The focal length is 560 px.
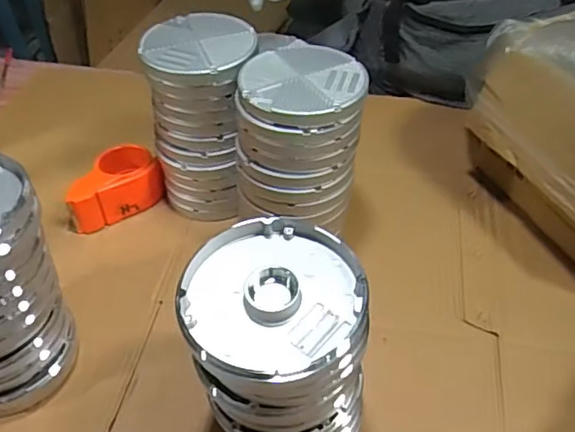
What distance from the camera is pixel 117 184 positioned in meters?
0.723

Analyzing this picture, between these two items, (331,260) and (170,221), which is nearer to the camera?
(331,260)

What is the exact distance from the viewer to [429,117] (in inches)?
34.49

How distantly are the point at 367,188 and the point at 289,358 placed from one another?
43.4cm

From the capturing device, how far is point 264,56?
2.004 feet

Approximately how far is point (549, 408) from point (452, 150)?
0.395 m

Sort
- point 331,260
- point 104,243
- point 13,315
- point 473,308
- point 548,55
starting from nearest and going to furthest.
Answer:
point 331,260 → point 13,315 → point 548,55 → point 473,308 → point 104,243

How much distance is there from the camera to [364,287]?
0.407 metres

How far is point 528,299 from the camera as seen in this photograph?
643 millimetres

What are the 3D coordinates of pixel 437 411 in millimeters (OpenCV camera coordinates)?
(155, 201, 573)

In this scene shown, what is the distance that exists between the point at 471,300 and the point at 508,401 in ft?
0.399

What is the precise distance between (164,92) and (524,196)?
18.72 inches

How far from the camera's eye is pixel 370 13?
3.133 feet

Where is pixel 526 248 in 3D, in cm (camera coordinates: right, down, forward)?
(30.0, 4.1, 69.8)

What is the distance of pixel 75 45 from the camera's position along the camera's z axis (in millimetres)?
1433

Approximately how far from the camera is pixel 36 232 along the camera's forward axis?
513 millimetres

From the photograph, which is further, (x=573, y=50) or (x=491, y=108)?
(x=491, y=108)

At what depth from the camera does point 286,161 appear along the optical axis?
60.8cm

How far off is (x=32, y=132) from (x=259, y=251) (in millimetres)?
686

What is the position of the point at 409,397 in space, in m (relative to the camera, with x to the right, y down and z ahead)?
(0.127, 0.189, 0.580)

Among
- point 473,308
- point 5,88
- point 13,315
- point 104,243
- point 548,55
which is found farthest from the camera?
point 5,88

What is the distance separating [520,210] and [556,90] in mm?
202
